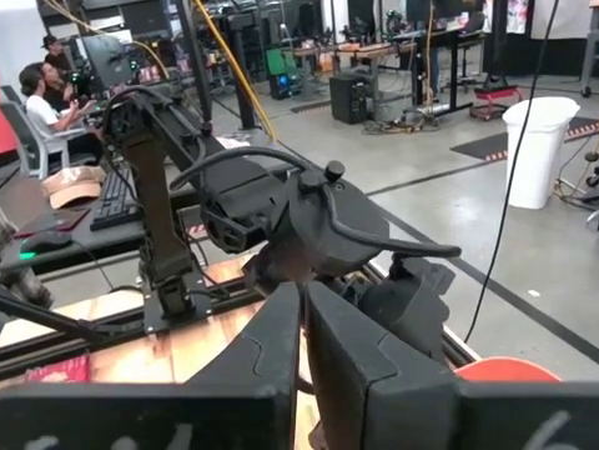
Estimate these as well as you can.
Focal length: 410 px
The distance from the camera to the spot at pixel (41, 125) is 3.18 m.
Measured from the camera, the spot at pixel (422, 65) is 4.97 m away.
The 3D distance between the spot at pixel (524, 284) and the spot at pixel (422, 65) comes to 3.63 m.
In this image, the depth of the spot at pixel (454, 84) is roughly 4.98 m.
In camera coordinates, the spot at pixel (281, 103) has a depth of 6.72 m.
The spot at pixel (452, 171) appears at a camera distance of 3.50 m.
The spot at pixel (524, 284) appears at a camera distance of 2.10 m.
